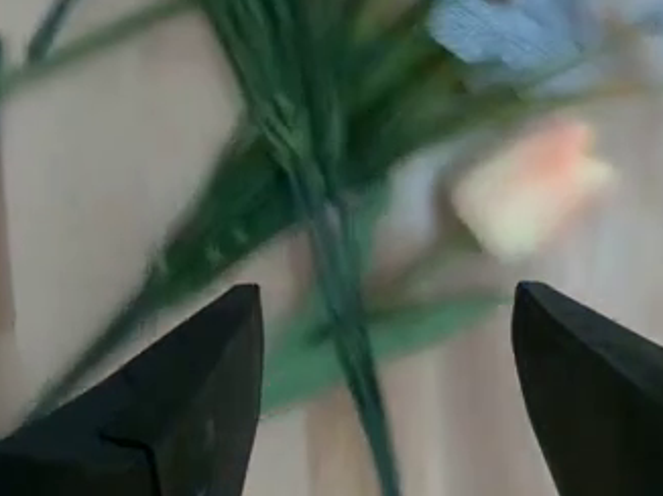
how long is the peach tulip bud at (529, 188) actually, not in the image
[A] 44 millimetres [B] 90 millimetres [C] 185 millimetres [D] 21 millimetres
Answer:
A
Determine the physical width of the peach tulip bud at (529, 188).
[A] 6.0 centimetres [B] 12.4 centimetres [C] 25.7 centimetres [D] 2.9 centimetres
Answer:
D
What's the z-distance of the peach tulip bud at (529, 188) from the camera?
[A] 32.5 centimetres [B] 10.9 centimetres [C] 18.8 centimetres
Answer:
C
